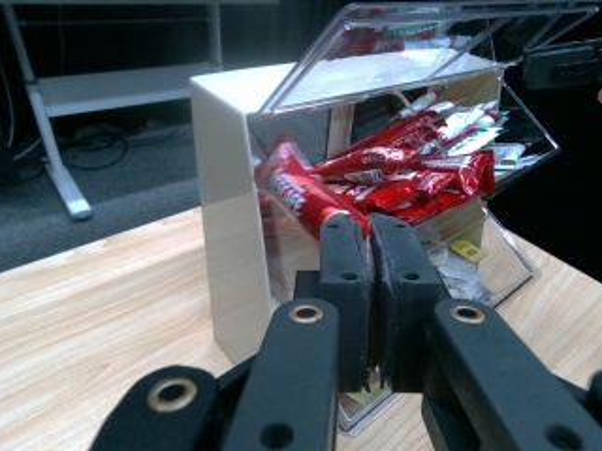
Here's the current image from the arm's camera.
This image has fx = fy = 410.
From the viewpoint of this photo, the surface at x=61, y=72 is 1.77 m away.
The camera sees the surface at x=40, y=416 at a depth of 0.33 m.
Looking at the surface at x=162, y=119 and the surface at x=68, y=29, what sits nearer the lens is the surface at x=68, y=29.
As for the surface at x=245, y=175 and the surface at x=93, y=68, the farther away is the surface at x=93, y=68.
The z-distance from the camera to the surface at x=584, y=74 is 0.26 m.
